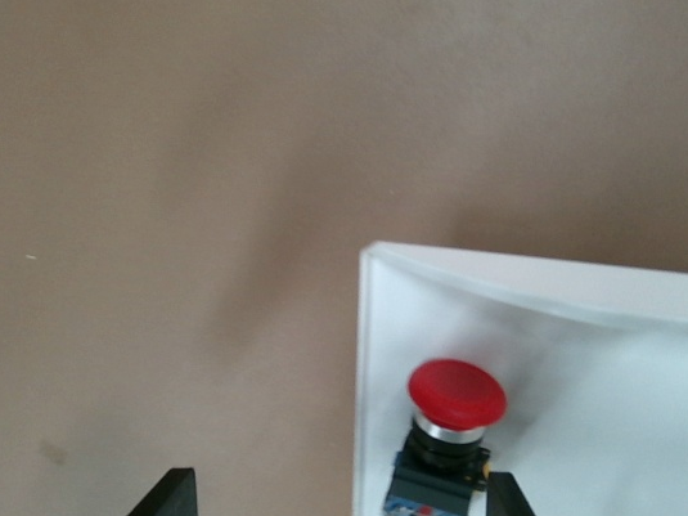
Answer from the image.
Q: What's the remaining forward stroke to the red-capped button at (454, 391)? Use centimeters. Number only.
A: 3.5
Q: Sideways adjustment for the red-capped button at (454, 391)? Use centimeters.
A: right: 4.1
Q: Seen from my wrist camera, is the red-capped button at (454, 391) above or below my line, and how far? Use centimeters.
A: up: 2.1
